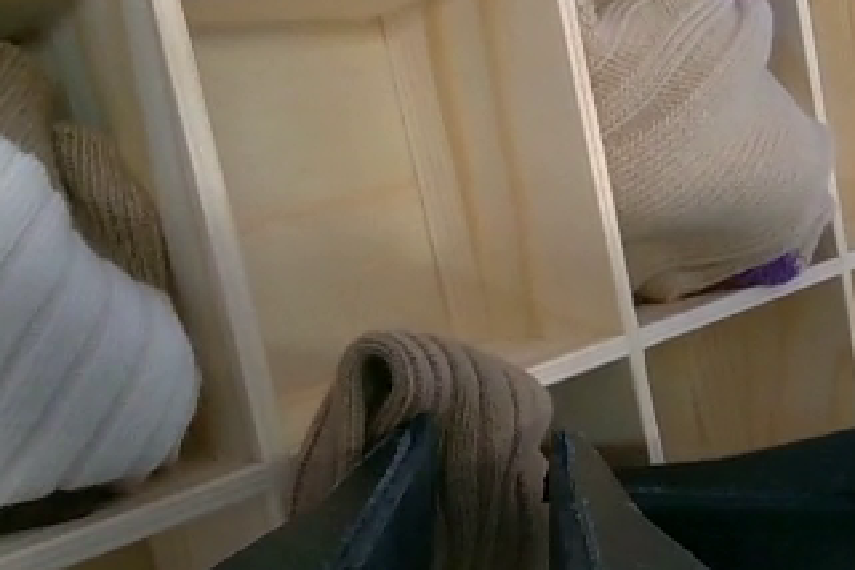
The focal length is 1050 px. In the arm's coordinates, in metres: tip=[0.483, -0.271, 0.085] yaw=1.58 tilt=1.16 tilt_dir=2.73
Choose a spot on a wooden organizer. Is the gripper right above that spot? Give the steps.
Wooden organizer: pixel (339, 83)
Where the gripper would land: (487, 452)
Error right in the image ≈ 0.010 m (as if seen from straight overhead; perspective puts the point's pixel left of the landing spot)
Error up in the image ≈ 0.072 m
Image right, in the arm's axes = (cos(yaw), sin(yaw)) = (cos(1.58), sin(1.58)) = (-0.009, 1.000)
Image up, in the arm's axes = (-sin(yaw), cos(yaw)) = (-1.000, -0.009)
Move = error right × image right + error up × image up = 0.010 × (-0.009, 1.000) + 0.072 × (-1.000, -0.009) = (-0.072, 0.009) m
New position = tip + move = (0.483, -0.271) + (-0.072, 0.009) = (0.411, -0.262) m
Length of the move = √((-0.072)² + 0.009²) = 0.073 m
Lined up (within 0.02 m)? 0.073 ≥ 0.02, so no
